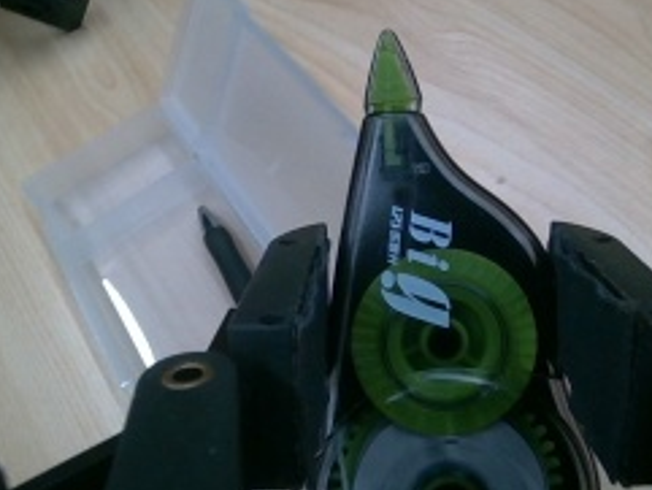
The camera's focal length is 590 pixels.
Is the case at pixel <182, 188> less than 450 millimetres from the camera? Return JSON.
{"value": true}
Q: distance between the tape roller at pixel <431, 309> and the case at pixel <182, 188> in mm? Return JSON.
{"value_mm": 217}
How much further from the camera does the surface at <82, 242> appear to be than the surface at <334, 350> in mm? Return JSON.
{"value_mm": 191}
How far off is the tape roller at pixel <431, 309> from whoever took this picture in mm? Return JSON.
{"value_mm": 87}
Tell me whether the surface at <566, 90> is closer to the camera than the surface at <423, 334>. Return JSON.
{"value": false}
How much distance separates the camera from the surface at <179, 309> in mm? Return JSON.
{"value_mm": 257}
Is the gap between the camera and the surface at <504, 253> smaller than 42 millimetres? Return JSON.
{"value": false}
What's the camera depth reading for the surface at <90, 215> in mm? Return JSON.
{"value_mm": 288}
